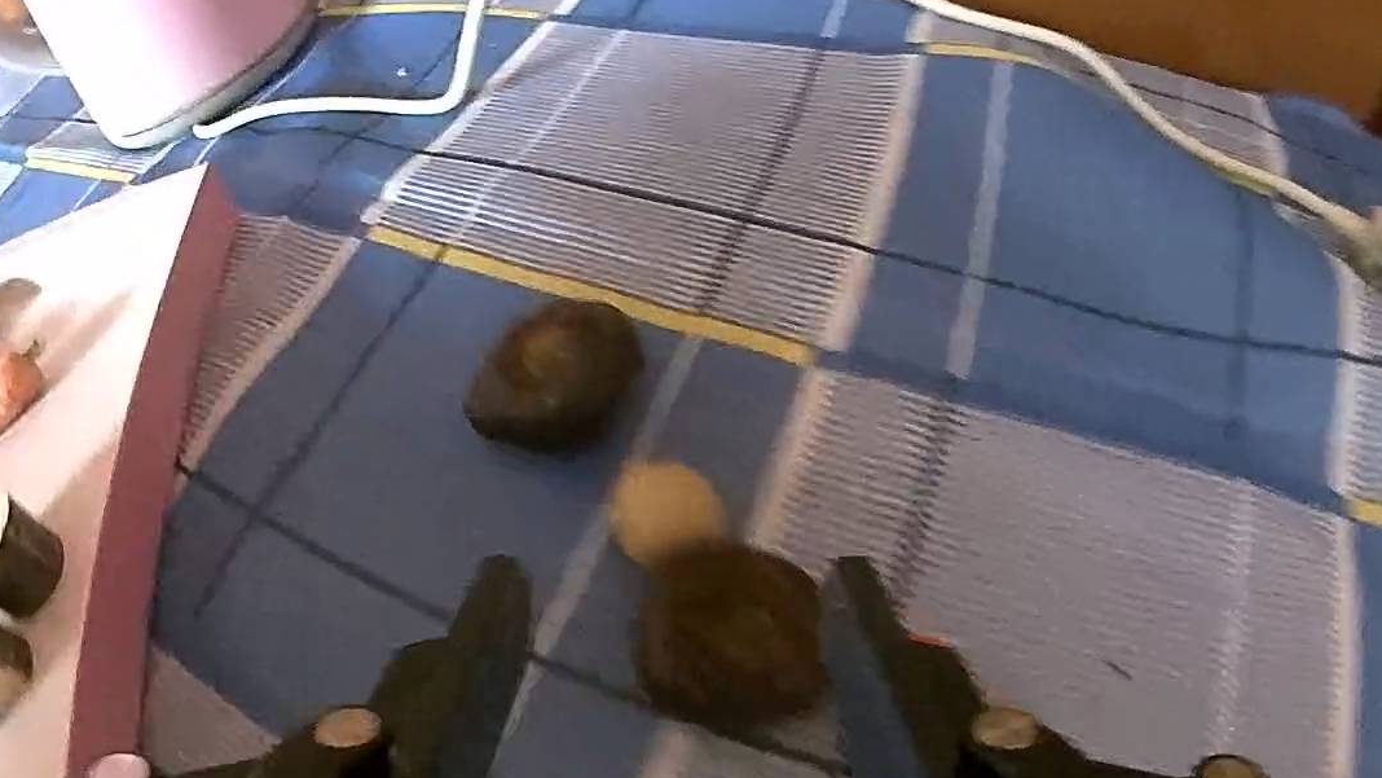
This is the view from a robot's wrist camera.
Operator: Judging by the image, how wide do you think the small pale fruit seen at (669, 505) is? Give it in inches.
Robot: 1 inch.
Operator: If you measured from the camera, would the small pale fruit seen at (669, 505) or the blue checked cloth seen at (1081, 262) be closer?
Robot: The small pale fruit.
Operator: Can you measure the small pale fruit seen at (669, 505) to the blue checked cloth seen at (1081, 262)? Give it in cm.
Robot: 16 centimeters.
